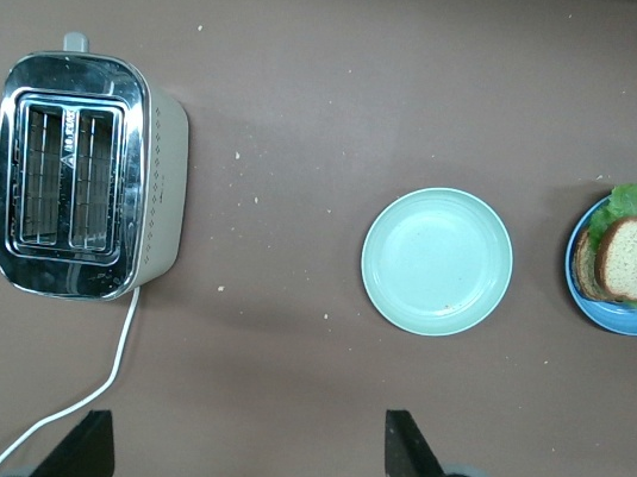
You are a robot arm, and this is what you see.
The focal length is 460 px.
From the camera, how far is the toaster at column 94, row 139 (centimetres)? Number only.
=> 47.8
Relative to the gripper, how far over to the left or right is the toaster at column 94, row 139 (centimetres)?
=> left by 18.3
How far vertically does the toaster at column 94, row 139 sit from the gripper's forward line, in the gripper's own frame (centimetres)?
=> up by 14.4
